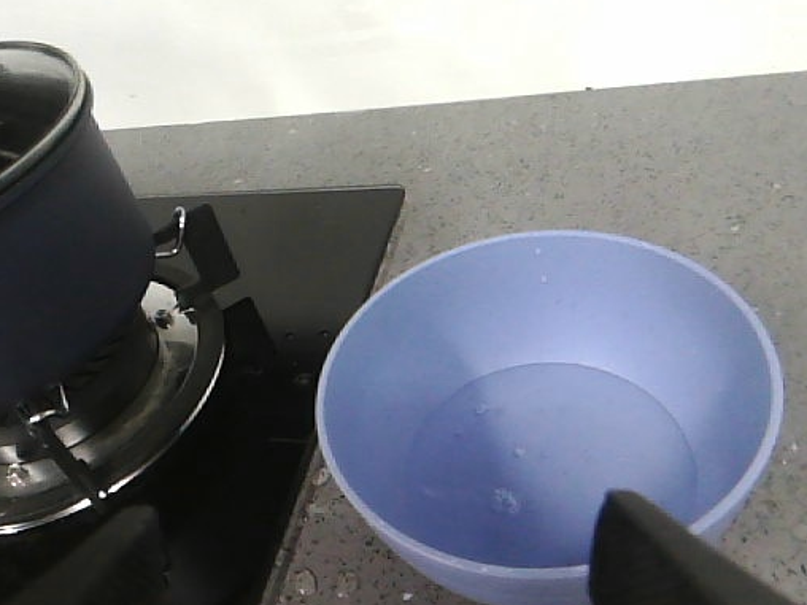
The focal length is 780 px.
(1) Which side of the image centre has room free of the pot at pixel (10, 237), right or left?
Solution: right
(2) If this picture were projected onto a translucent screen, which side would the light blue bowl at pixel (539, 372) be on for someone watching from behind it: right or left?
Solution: left
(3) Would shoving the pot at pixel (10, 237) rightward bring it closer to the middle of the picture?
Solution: yes
